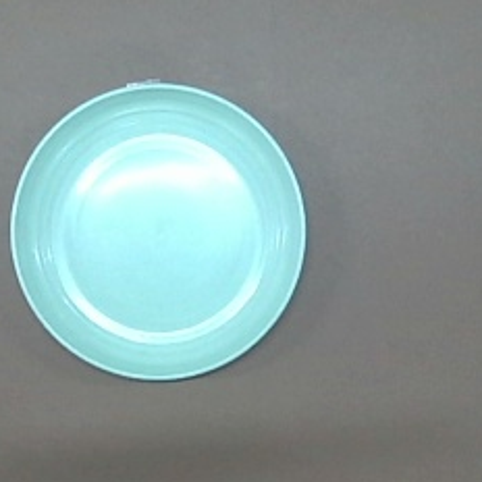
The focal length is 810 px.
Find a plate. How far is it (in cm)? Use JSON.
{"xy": [156, 215], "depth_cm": 55.9}
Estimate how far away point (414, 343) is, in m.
0.565
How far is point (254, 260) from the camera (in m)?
0.558
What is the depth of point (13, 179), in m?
0.563
